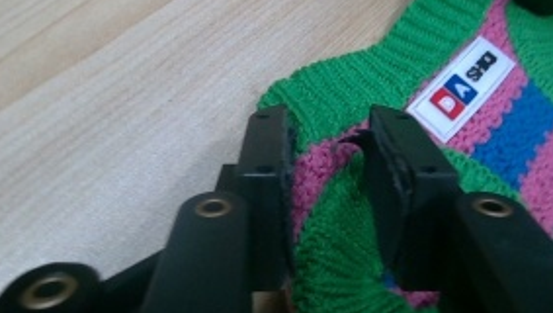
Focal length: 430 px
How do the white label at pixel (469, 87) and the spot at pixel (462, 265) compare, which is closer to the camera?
Of the white label at pixel (469, 87) and the spot at pixel (462, 265), the camera is closer to the spot at pixel (462, 265).
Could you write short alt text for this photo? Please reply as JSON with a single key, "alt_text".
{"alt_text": "Black gripper fingers over a green, pink and blue knitted garment on a light wooden surface"}
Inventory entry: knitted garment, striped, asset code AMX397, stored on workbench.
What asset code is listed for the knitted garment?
AMX397
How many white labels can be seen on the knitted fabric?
Just one.
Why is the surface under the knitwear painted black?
It isn't black; the surface is a light wood colour with visible grain.
